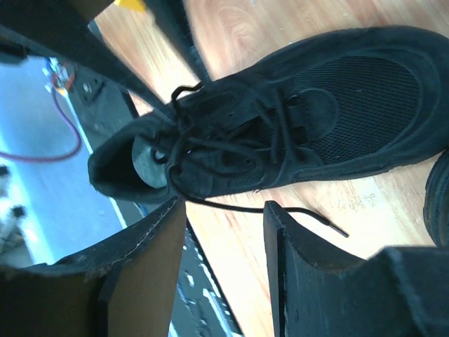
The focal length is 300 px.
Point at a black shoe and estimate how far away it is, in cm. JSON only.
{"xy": [351, 105], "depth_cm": 15.8}
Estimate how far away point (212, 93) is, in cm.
21.2
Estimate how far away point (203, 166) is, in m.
0.191
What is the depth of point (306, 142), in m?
0.176
